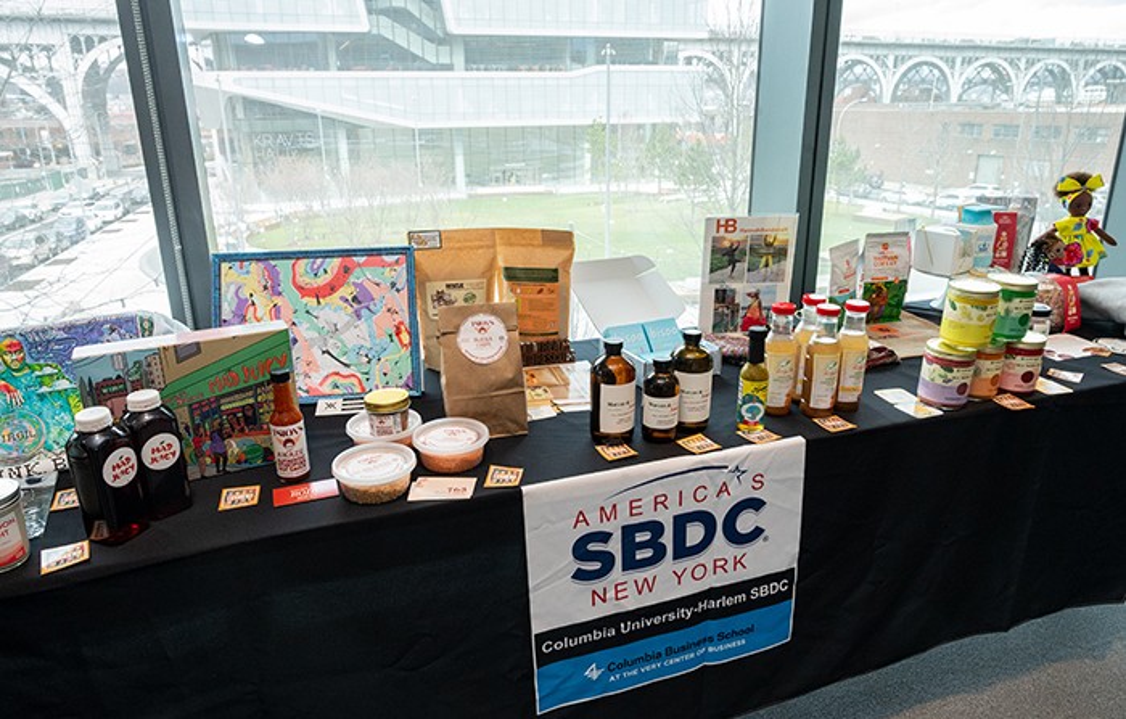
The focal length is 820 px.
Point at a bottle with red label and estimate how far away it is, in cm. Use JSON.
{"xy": [106, 478], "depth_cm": 107.9}
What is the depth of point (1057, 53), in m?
2.279
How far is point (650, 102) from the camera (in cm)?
195.6
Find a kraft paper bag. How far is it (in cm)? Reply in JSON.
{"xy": [483, 365], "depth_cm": 131.8}
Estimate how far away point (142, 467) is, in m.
1.117
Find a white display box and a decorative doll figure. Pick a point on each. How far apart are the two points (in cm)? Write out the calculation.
White display box: pixel (631, 308), depth: about 164.6 cm
Decorative doll figure: pixel (1075, 227), depth: about 197.5 cm
Gap in the image plane: about 111.6 cm
Depth gap = 197.5 - 164.6 = 32.9 cm
Distance = sqrt(gap in the image plane^2 + depth gap^2) = sqrt(111.6^2 + 32.9^2) = 116.3 cm
